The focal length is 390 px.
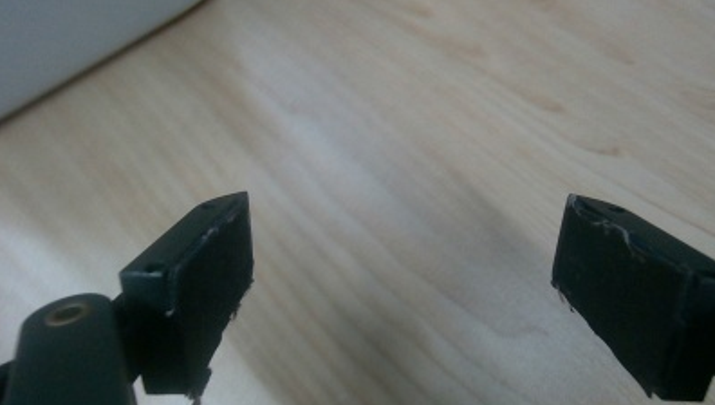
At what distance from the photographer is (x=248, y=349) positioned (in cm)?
13.7

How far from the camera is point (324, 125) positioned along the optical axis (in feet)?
0.58

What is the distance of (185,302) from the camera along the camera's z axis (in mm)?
67

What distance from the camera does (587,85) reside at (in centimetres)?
19.9

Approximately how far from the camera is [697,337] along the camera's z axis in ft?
0.21

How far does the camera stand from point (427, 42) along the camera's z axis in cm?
20.1

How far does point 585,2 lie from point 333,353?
237 millimetres

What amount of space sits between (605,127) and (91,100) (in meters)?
0.24

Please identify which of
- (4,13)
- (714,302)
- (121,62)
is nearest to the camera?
(714,302)

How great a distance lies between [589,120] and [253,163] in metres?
0.16

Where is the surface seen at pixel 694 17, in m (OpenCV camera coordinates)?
(0.199, -0.110, 0.227)

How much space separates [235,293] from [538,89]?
17.7cm

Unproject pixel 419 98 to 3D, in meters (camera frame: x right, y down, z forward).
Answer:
(0.030, -0.050, 0.186)

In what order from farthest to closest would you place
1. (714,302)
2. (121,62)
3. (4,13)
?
(121,62) → (4,13) → (714,302)

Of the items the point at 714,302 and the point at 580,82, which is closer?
the point at 714,302

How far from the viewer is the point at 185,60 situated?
0.18 meters

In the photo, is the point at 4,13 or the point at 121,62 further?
the point at 121,62

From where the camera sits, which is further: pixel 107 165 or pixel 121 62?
pixel 121 62

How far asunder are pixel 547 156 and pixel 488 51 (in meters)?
0.07

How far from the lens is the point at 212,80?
0.18 meters

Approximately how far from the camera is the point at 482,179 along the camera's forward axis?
0.17m

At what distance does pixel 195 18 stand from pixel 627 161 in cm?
22.0

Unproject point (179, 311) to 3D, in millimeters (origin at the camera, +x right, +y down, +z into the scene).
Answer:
(-29, 18, 66)
